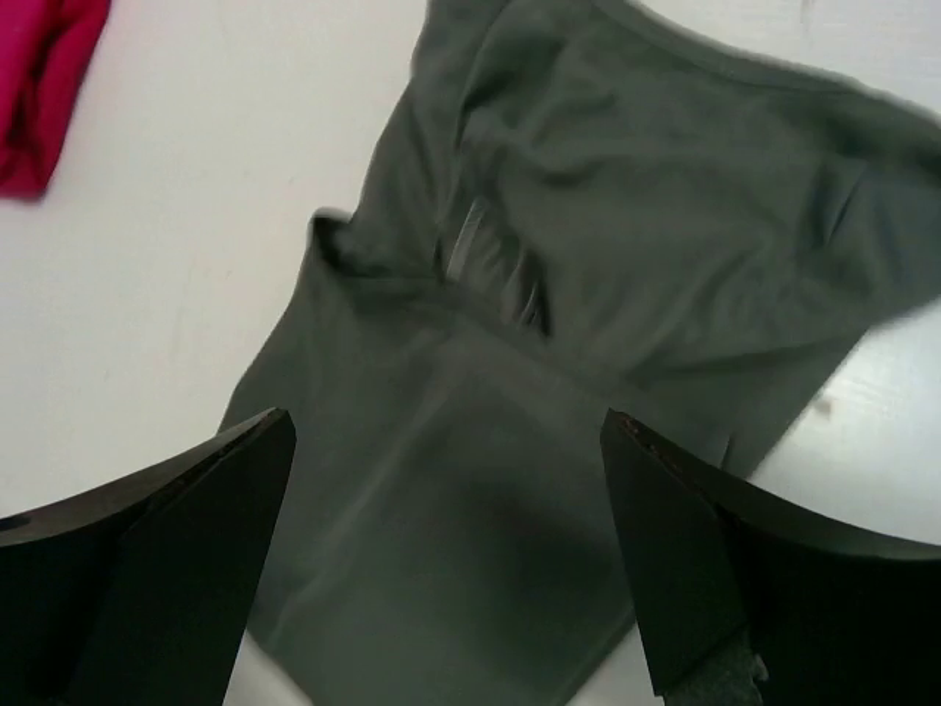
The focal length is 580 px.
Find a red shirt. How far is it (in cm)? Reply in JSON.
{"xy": [43, 88], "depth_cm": 40.5}
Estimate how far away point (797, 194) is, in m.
0.218
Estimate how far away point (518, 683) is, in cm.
25.2
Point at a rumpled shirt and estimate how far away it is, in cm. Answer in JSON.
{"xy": [619, 250], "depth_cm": 24.6}
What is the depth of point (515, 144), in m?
0.271
